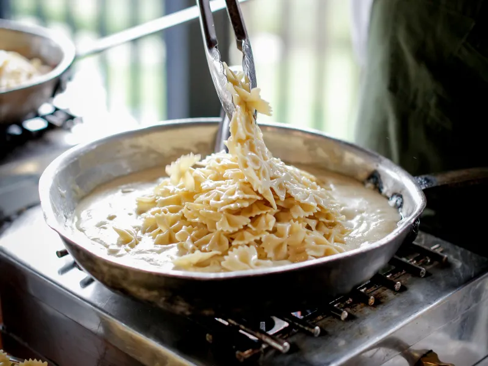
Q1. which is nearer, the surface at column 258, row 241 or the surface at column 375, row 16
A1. The surface at column 258, row 241

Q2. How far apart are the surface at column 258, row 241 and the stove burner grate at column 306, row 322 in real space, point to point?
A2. 7.8 cm

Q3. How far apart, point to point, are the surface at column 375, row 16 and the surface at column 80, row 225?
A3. 47.5 cm

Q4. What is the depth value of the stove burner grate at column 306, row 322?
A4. 78.2 cm

